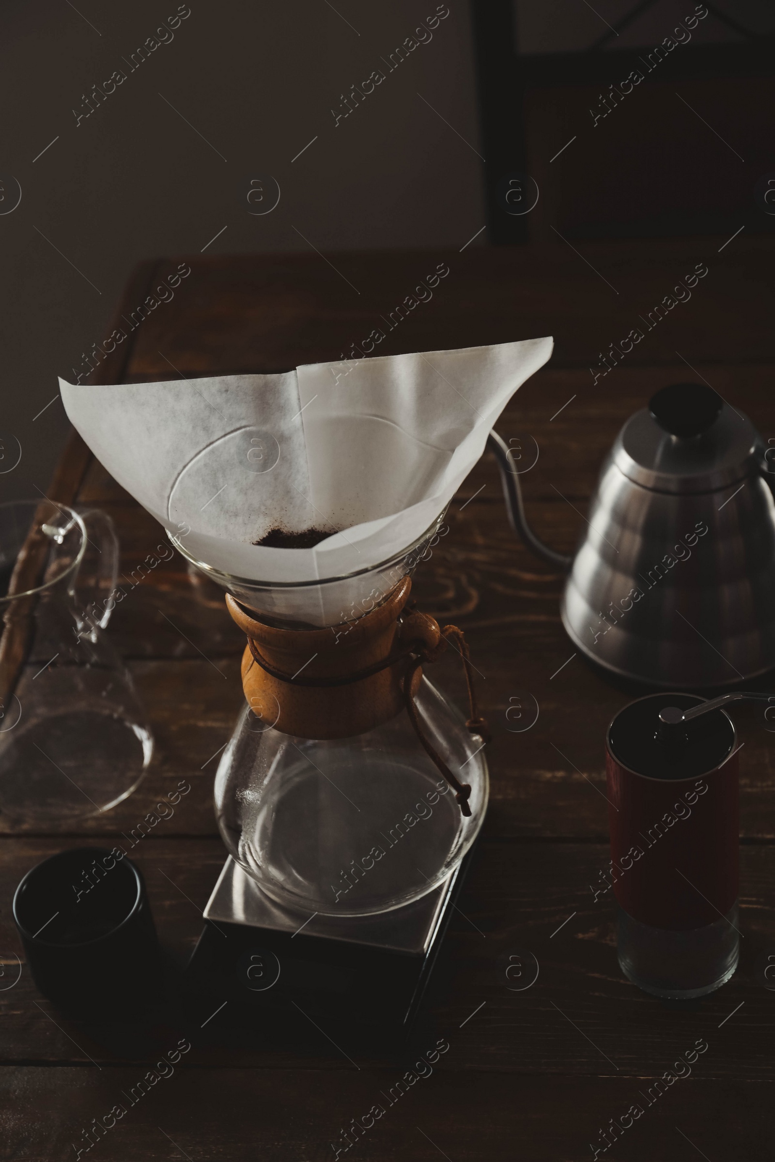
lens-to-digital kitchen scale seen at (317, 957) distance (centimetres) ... 79
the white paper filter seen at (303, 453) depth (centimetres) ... 79
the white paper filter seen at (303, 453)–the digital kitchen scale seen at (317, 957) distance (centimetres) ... 22
